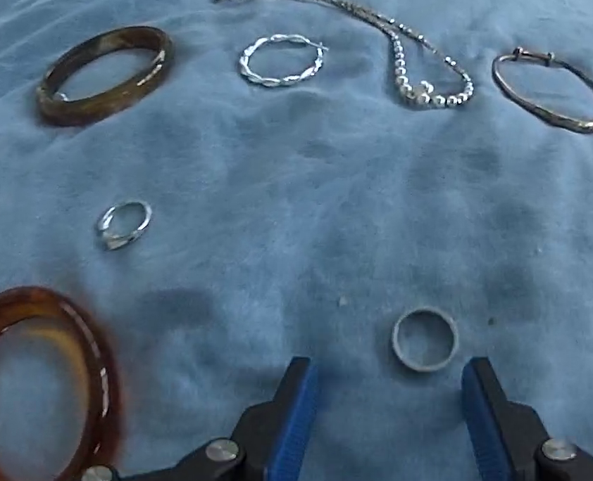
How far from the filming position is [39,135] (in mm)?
172

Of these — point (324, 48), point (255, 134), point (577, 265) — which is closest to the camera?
point (577, 265)

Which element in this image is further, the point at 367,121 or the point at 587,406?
the point at 367,121

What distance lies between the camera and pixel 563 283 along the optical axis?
12.6cm

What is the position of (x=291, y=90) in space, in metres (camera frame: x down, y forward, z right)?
(-0.064, 0.178, -0.004)

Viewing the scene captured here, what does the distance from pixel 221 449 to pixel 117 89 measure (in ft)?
0.530

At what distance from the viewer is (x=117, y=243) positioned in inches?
5.61

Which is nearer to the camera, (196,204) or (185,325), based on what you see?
(185,325)

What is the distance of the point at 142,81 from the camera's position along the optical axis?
0.183 meters

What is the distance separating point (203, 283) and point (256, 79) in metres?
0.098

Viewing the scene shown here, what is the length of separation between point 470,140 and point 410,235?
0.055 meters

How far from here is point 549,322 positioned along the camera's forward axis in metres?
0.120

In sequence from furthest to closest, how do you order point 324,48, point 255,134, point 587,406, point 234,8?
point 234,8 → point 324,48 → point 255,134 → point 587,406

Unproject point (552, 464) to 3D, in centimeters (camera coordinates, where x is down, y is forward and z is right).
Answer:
(4.3, 6.2, 4.6)

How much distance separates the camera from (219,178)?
154mm

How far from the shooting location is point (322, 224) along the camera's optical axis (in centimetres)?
14.3

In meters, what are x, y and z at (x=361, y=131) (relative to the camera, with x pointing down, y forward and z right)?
(-0.043, 0.164, 0.024)

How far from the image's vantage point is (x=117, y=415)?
0.376 feet

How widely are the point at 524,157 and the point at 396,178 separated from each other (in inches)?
2.23

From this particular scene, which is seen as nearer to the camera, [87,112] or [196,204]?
[196,204]

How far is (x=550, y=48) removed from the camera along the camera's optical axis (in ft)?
0.683

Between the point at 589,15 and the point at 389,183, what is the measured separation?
26.7 cm

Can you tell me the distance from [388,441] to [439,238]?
0.225 feet
